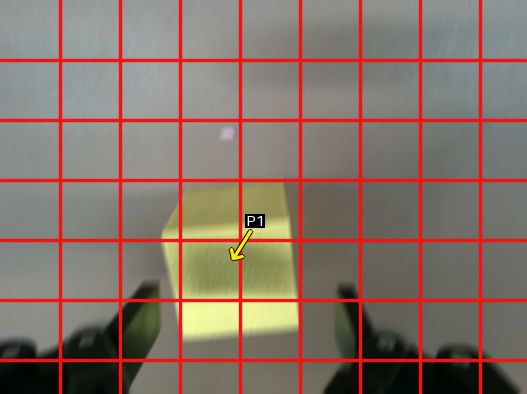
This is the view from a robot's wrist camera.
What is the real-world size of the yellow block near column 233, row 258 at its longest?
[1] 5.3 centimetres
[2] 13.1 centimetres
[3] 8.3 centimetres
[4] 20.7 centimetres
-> [3] 8.3 centimetres
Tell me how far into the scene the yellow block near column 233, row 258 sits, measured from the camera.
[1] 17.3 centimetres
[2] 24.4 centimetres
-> [1] 17.3 centimetres
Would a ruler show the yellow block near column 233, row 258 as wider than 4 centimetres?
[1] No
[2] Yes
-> [2] Yes
